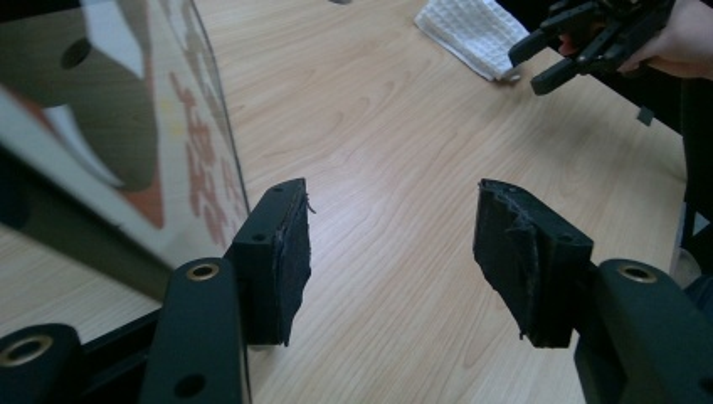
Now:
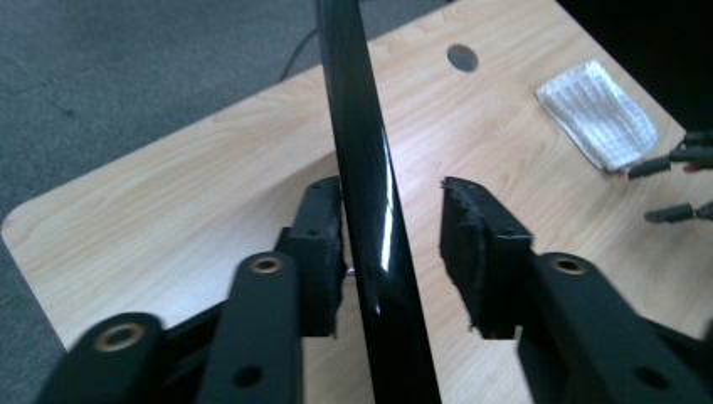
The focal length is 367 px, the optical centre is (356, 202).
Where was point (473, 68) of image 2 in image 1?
[345, 2]
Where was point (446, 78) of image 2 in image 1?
[318, 6]
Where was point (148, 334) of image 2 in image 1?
on the gripper
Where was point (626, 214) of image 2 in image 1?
[524, 117]
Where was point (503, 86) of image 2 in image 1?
[380, 16]
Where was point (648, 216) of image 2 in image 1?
[536, 87]
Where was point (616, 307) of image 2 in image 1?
on the gripper
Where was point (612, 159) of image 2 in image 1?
[498, 65]
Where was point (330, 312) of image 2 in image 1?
on the gripper
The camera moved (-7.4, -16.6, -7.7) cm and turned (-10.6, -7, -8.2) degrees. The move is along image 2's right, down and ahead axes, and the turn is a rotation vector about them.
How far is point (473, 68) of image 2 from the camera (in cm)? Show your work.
Same point in image 1: (345, 2)
Lens distortion: small
Without the rotation = (345, 2) rotated by (10.6, 7, 8.2) degrees = (430, -96)
Shift in y = -96 − 68 = -164 px
Pixels from centre = -96 − 202 = -298 px
Depth = (focal length × move down − pixels from centre × move ahead) / shift = (367 × (-16.6) − (-298) × (-7.7)) / (-164) = (-6092.2 − 2294.6) / (-164) = -8386.8 / (-164) = 51.1 cm
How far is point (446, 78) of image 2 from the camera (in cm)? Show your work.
Same point in image 1: (318, 6)
Lens distortion: small
Without the rotation = (318, 6) rotated by (10.6, 7, 8.2) degrees = (398, -92)
Shift in y = -92 − 78 = -170 px
Pixels from centre = -92 − 202 = -294 px
Depth = (focal length × move down − pixels from centre × move ahead) / shift = (367 × (-16.6) − (-294) × (-7.7)) / (-170) = (-6092.2 − 2263.8) / (-170) = -8356 / (-170) = 49.2 cm
